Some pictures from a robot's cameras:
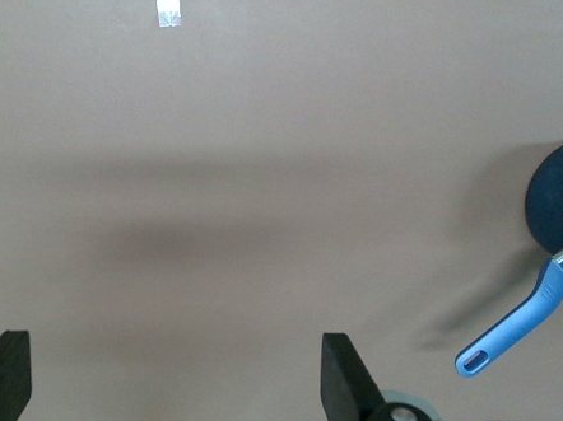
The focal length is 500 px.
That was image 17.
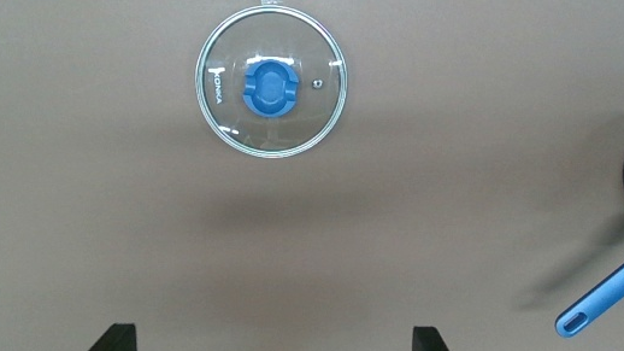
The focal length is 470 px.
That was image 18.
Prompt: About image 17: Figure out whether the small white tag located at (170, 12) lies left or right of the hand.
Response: left

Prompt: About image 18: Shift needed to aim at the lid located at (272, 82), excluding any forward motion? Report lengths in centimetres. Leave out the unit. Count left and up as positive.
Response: 2.5, 11.2

